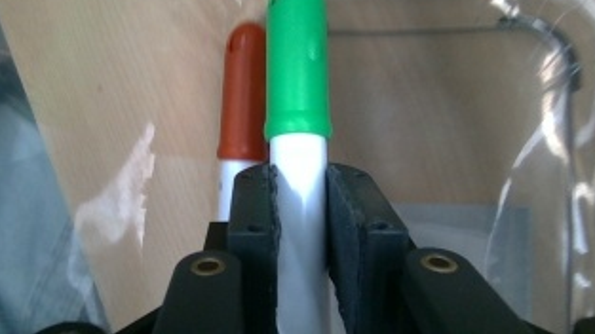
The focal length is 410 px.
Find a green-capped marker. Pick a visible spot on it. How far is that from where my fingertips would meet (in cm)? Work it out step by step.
Where the fingertips would meet: at (298, 193), depth ≈ 11.2 cm
Green-capped marker: at (297, 84), depth ≈ 10.7 cm
Forward = object depth - fingertip depth = 10.7 - 11.2 = -0.5 cm
Right of the fingertips ≈ -0.1 cm
Down from the fingertips ≈ -2.8 cm
Straight-line distance = sqrt(forward^2 + right^2 + down^2) = sqrt((-0.5)^2 + (-0.1)^2 + (-2.8)^2) = 2.8 cm
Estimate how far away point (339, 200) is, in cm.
8.9
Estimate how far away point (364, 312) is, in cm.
7.7
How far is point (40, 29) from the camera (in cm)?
17.1
